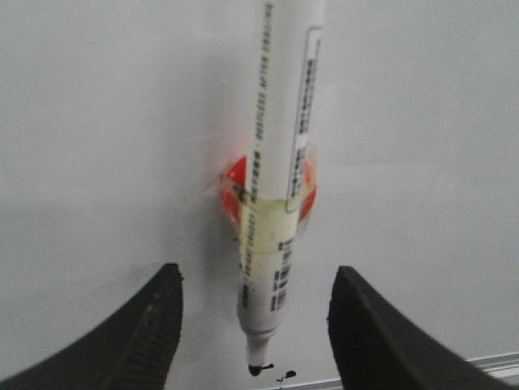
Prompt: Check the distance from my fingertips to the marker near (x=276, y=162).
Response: 4.2 cm

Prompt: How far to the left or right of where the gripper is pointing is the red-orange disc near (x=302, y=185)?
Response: 1.2 cm to the right

